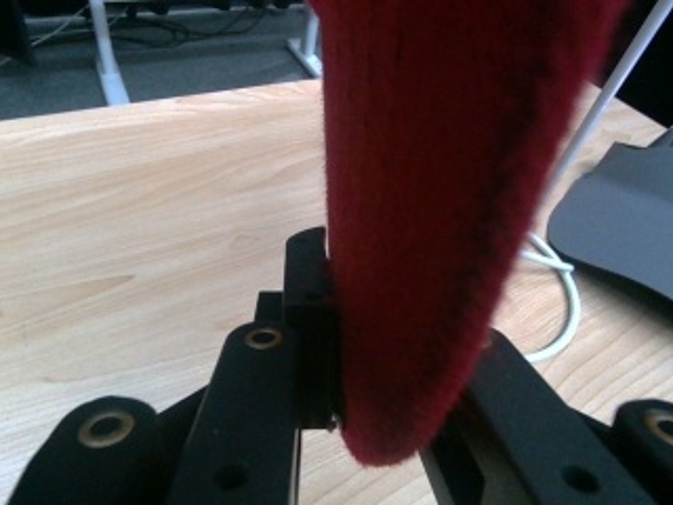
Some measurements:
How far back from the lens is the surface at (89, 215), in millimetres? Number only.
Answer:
294
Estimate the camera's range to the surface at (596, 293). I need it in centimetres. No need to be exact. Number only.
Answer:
33
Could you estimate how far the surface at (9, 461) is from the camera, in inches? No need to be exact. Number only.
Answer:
7
